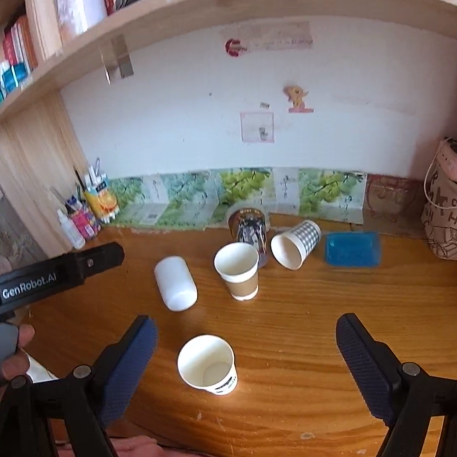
**Question:** will need to grip the brown-sleeved cup at pixel (238, 270), how wide is it
(in cm) A rough figure will do.
**Answer:** That'd be about 7 cm.

**Question:** Could a parallel gripper set to 2.8 cm close around the checked cup at pixel (296, 243)? Answer yes or no.
**Answer:** no

**Question:** farther from camera: the white paper cup at pixel (209, 365) or the brown-sleeved cup at pixel (238, 270)?
**Answer:** The more distant is the brown-sleeved cup.

**Question:** How do the wooden desk at pixel (389, 319) and the blue cup at pixel (352, 249) compare, which is closer to the camera?
**Answer:** That would be the wooden desk.

**Question:** Depth estimate for the checked cup at pixel (296, 243), please. (in cm) A rough figure will do.
**Answer:** Roughly 44 cm from the viewpoint.

**Question:** Distance of the printed cup at pixel (250, 226) from the lens in cm? A rough figure will do.
**Answer:** The camera is 48 cm from the printed cup at pixel (250, 226).

**Question:** What length does the brown-sleeved cup at pixel (238, 270) have in cm? A rough figure will do.
**Answer:** Roughly 10 cm.

